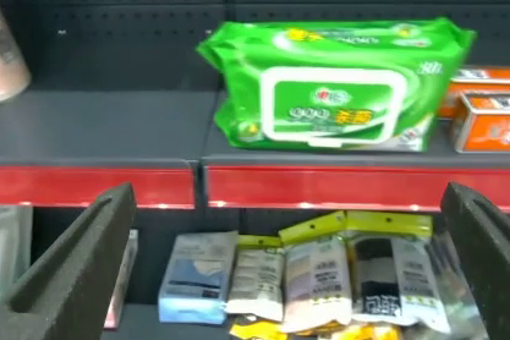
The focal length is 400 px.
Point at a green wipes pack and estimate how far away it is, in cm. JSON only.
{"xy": [336, 83], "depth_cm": 31.9}
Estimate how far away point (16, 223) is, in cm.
76.5
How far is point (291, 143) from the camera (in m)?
0.37
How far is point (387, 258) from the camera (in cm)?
67.6
